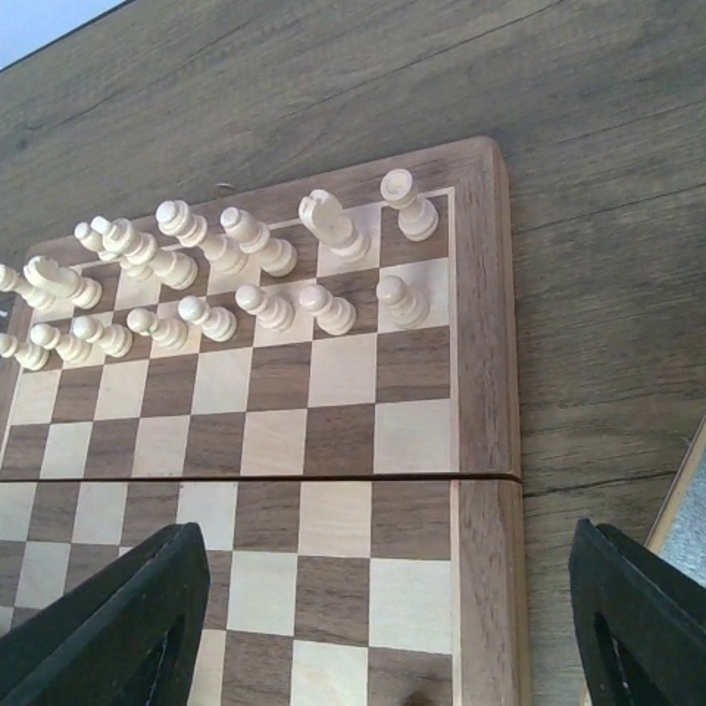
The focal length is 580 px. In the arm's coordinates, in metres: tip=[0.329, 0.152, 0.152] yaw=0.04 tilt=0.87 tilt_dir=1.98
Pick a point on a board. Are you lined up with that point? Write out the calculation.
Board: pixel (378, 400)
Where the gripper would land, going straight down: (518, 563)
Offset right in the image ≈ -0.050 m
Offset up in the image ≈ 0.060 m
Image right, in the arm's axes = (cos(yaw), sin(yaw)) = (cos(0.04), sin(0.04)) = (0.999, 0.040)
Image up, in the arm's axes = (-sin(yaw), cos(yaw)) = (-0.040, 0.999)
Move = offset right * image right + offset up * image up = -0.050 * (0.999, 0.040) + 0.060 * (-0.040, 0.999) = (-0.052, 0.058) m
Goal = tip + move = (0.329, 0.152) + (-0.052, 0.058) = (0.277, 0.210) m
Distance to move = sqrt((-0.052)^2 + 0.058^2) = 0.078 m
Lined up (within 0.02 m)? 0.078 >= 0.02, so no
